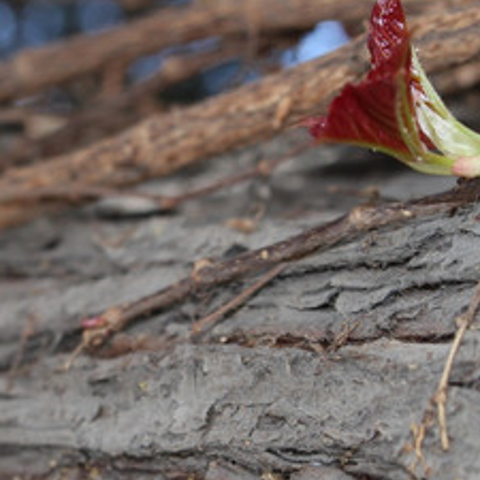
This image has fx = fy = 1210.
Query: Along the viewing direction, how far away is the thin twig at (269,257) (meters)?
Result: 0.163 meters, roughly.
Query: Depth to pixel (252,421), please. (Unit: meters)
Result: Roughly 0.156 meters from the viewpoint.
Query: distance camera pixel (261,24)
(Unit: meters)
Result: Depth: 0.197 meters.
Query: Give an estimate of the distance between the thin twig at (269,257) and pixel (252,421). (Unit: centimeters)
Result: roughly 2.3 centimeters
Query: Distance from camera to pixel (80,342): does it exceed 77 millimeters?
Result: yep
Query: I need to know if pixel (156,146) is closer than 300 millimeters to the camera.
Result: yep
